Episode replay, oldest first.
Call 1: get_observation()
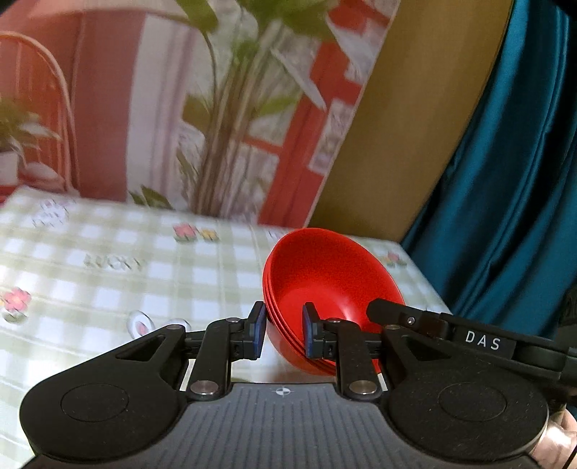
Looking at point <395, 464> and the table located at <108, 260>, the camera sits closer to point <395, 464>.
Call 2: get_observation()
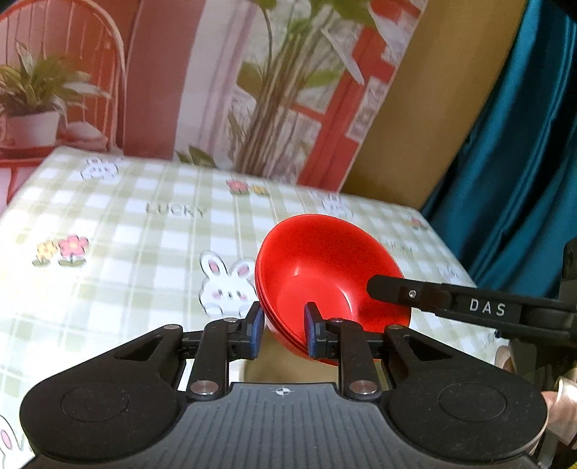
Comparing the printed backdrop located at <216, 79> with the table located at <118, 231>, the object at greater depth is the printed backdrop.
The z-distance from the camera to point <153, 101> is 41.0 cm.
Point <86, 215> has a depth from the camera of 30.2 cm.
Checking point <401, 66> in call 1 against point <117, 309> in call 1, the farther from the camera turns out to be point <401, 66> in call 1.
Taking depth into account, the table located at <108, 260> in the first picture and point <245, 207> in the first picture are 29.8 cm apart.
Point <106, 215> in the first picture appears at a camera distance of 39.7 cm.
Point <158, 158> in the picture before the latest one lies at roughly 44.0 cm from the camera.
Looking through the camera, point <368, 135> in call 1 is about 52.2 cm away.
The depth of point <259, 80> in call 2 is 43.1 cm.
